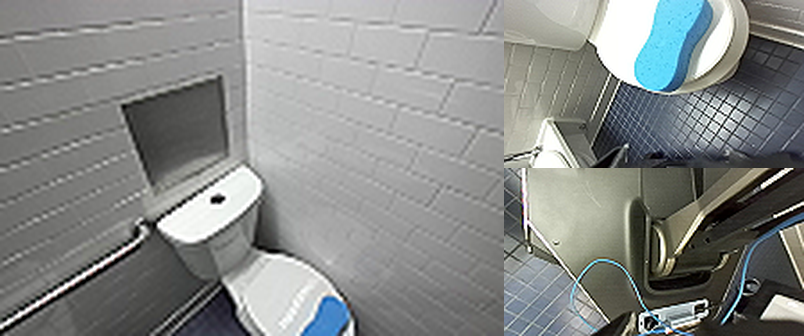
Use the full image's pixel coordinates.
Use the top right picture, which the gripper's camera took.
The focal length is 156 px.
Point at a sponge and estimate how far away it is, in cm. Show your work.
Position in the image: (671, 45)
Opposite edges: (651, 34), (693, 51)
Apparent size = sqrt((693 - 651)^2 + (51 - 34)^2) = 45 px
Real size ≈ 10.0 cm
Distance from the camera = focal length * real size / apparent size = 156 * 10.0 / 45 = 34.7 cm
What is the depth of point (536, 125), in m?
0.94
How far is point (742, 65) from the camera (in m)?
0.69
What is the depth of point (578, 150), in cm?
103.9
